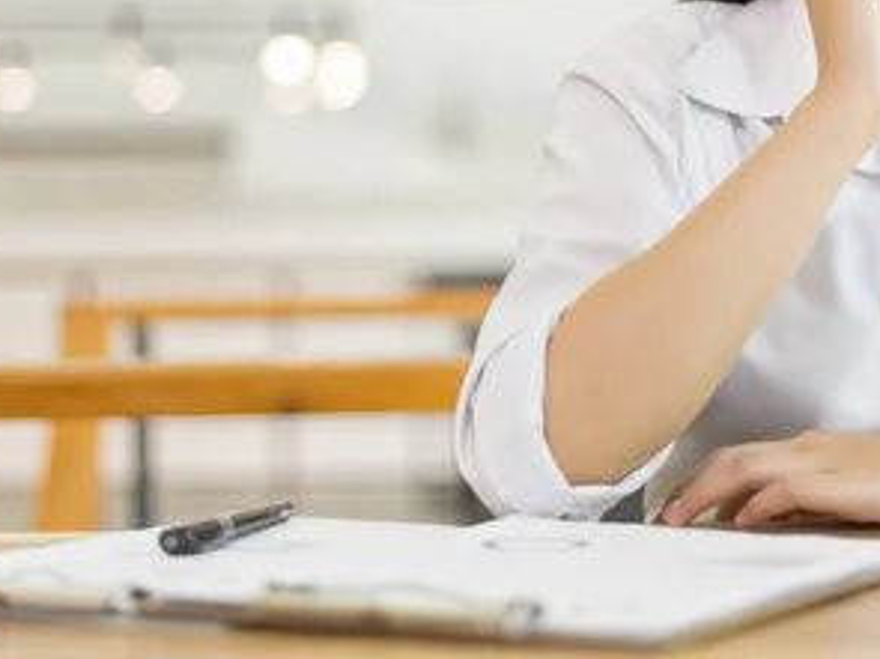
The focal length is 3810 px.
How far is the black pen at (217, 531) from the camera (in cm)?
149.0
